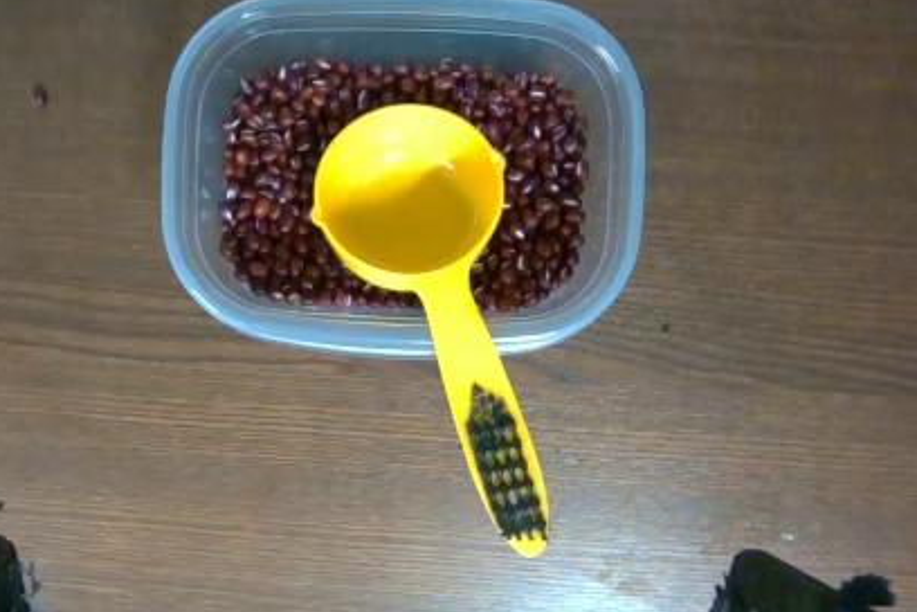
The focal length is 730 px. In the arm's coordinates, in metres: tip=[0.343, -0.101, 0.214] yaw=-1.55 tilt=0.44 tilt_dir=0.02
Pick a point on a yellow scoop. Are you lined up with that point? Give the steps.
Yellow scoop: pixel (412, 190)
Spot straight below the gripper: (379, 401)
Gap right in the image ≈ 0.011 m
Gap up in the image ≈ 0.082 m
Image right, in the arm's axes = (cos(yaw), sin(yaw)) = (cos(-1.55), sin(-1.55)) = (0.021, -1.000)
Image up, in the arm's axes = (-sin(yaw), cos(yaw)) = (1.000, 0.021)
Move = gap right × image right + gap up × image up = 0.011 × (0.021, -1.000) + 0.082 × (1.000, 0.021) = (0.082, -0.009) m
Target = tip + move = (0.343, -0.101) + (0.082, -0.009) = (0.425, -0.110) m
Length of the move = √(0.082² + (-0.009)²) = 0.082 m
Lined up (within 0.02 m)? 0.082 ≥ 0.02, so no
